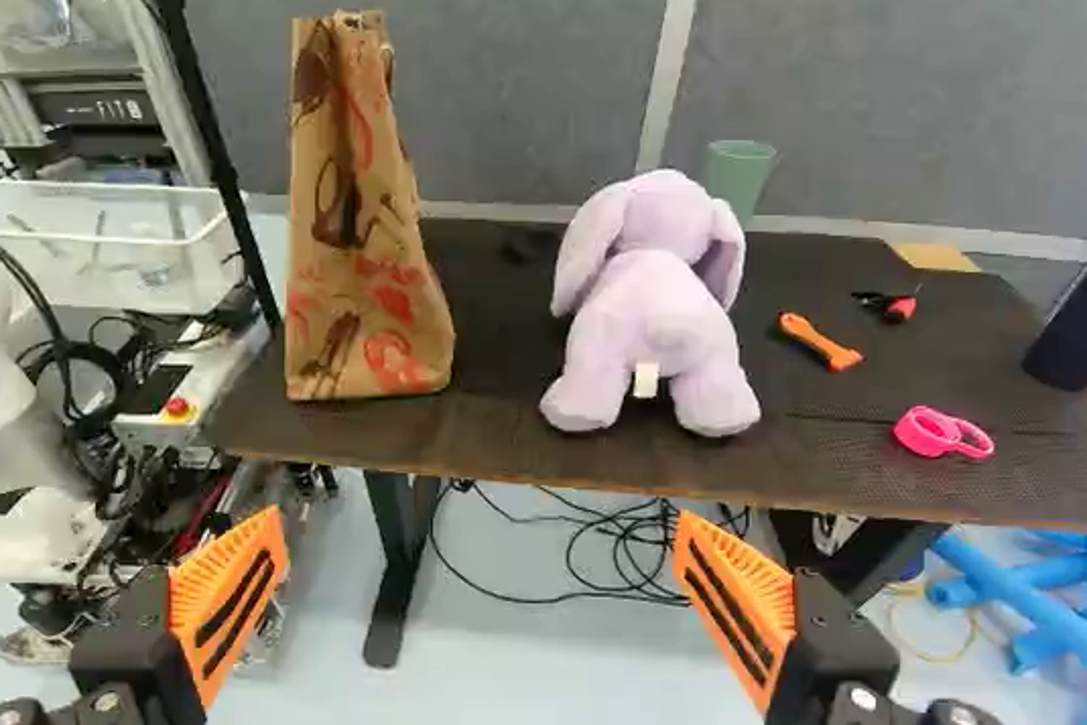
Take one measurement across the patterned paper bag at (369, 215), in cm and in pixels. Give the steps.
Physical size: about 32.7 cm
Opposite edges: (369, 11), (369, 397)
Size in pixels = 397 - 11 = 386 px
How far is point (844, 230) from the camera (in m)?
0.81
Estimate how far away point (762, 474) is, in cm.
45.0
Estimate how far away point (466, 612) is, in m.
1.02
